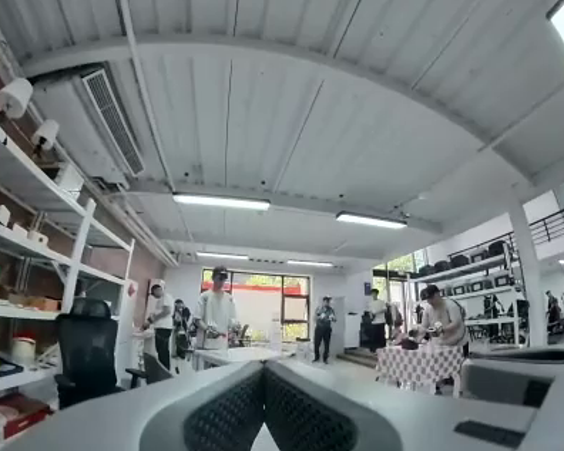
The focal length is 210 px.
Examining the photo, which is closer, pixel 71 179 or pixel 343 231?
pixel 71 179

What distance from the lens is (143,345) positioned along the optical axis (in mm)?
2753

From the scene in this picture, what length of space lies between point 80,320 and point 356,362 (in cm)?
551.4

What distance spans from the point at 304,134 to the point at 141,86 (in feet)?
5.073

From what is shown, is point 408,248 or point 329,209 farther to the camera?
point 408,248

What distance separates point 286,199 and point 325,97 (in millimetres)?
1594

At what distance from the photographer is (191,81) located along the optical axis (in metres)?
1.591

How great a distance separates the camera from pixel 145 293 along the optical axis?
420.5cm

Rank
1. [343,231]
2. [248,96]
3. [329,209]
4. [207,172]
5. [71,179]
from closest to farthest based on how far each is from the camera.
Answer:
[71,179] → [248,96] → [207,172] → [329,209] → [343,231]

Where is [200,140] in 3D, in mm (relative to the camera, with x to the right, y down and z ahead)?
(-873, -958, 2210)

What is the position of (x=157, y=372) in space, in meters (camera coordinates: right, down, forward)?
(-0.866, 1.014, 1.130)

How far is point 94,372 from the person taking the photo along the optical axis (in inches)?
39.24

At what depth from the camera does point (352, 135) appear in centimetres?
219.8

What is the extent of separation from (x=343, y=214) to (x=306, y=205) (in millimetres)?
560

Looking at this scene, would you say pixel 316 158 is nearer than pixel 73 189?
No

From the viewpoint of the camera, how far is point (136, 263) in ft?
12.189

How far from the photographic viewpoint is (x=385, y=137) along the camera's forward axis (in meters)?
2.171

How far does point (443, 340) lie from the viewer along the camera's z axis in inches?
82.89

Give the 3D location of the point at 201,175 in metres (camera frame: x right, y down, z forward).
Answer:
(-1.069, -0.695, 2.772)

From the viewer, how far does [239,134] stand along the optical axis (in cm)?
218.0

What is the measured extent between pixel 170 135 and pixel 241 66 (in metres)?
1.097

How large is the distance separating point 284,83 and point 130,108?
4.782 ft

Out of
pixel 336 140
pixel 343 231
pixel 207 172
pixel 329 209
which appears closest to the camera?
pixel 336 140
